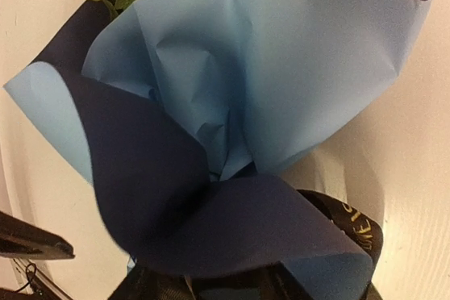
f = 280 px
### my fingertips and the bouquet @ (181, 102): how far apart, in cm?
7.6

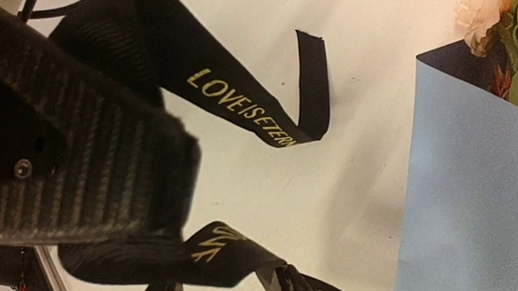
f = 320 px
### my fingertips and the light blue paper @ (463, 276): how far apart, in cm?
9.4

